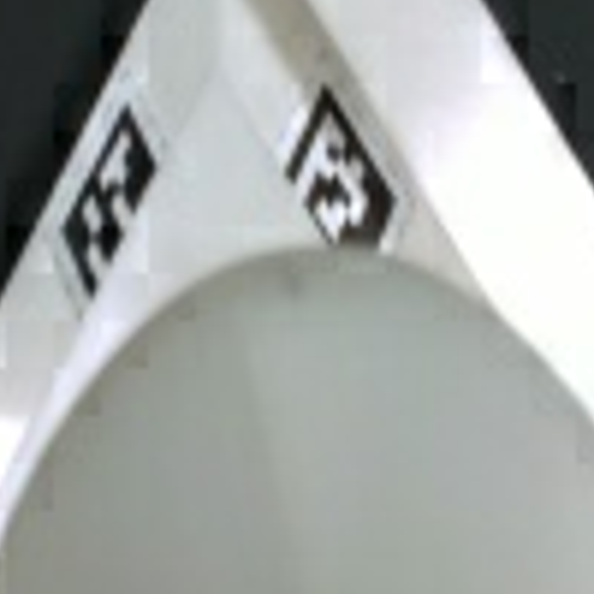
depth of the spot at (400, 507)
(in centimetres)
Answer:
6.9
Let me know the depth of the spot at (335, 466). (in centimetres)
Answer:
6.9
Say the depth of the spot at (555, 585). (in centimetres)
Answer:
7.0
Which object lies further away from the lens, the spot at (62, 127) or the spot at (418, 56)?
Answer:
spot at (62, 127)
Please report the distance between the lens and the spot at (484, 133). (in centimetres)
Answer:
17.2
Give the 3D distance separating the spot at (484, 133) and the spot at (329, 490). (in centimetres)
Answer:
11.1
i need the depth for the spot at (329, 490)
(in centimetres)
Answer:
6.9
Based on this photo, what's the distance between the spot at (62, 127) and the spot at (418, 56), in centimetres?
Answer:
7.8
